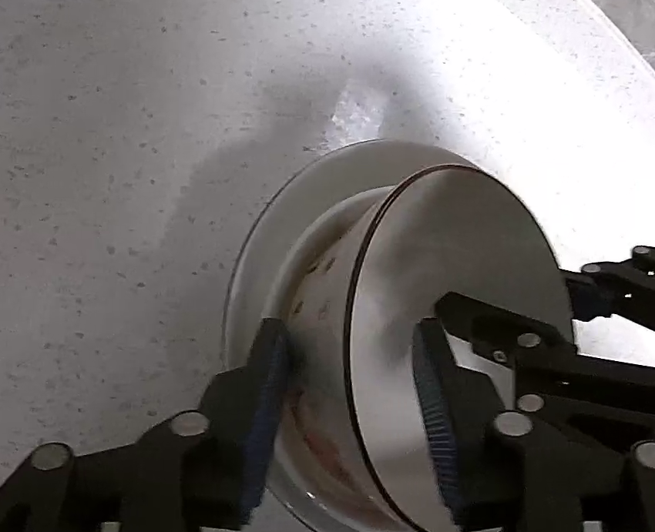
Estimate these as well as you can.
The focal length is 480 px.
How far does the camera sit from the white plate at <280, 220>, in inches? About 6.9 inches
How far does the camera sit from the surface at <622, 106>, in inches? About 18.9 inches
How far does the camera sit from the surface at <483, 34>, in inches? About 15.5 inches
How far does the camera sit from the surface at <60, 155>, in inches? About 8.4 inches
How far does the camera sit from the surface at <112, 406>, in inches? About 8.0 inches
